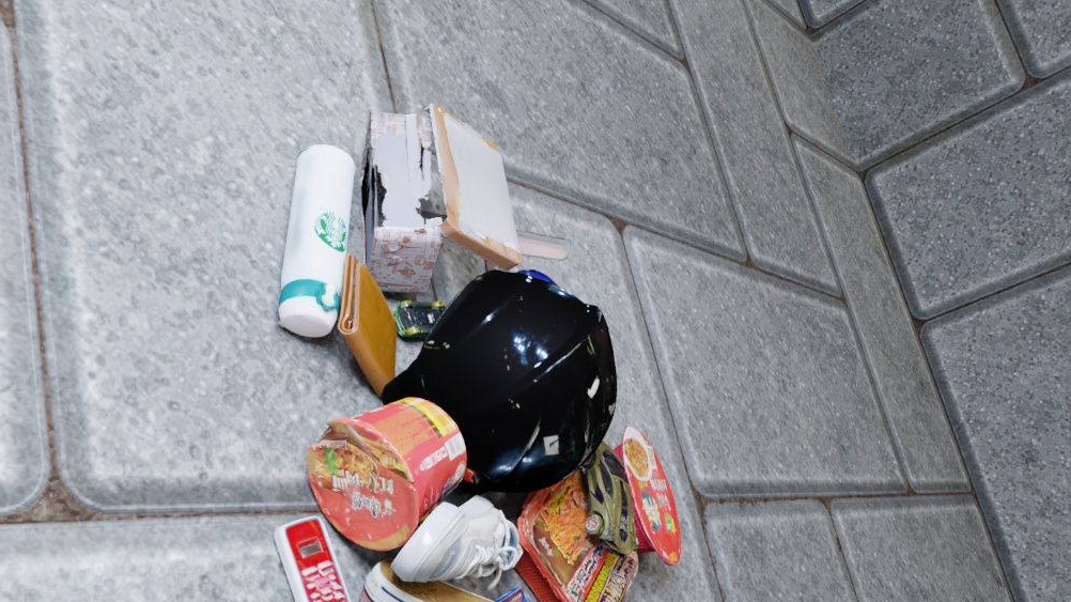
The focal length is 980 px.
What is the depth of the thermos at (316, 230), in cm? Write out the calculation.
Edges: (330, 145), (304, 337)
Real size across the view ~ 21.0 cm
Size in the image = sqrt((330 - 304)**2 + (337 - 145)**2) = 194 px
Depth = focal length * real size / size in the image = 980 * 21.0 / 194 = 106.1 cm
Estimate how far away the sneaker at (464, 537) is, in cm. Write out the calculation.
Edges: (395, 556), (521, 555)
Real size across the view ~ 12.8 cm
Size in the image = sqrt((521 - 395)**2 + (556 - 555)**2) = 126 px
Depth = focal length * real size / size in the image = 980 * 12.8 / 126 = 99.6 cm
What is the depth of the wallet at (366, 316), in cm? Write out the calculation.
Edges: (348, 255), (381, 394)
Real size across the view ~ 15.6 cm
Size in the image = sqrt((381 - 348)**2 + (394 - 255)**2) = 143 px
Depth = focal length * real size / size in the image = 980 * 15.6 / 143 = 106.9 cm
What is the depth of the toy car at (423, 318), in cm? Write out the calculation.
Edges: (393, 311), (444, 311)
Real size across the view ~ 6.1 cm
Size in the image = 444 - 393 = 51 px
Depth = focal length * real size / size in the image = 980 * 6.1 / 51 = 117.2 cm
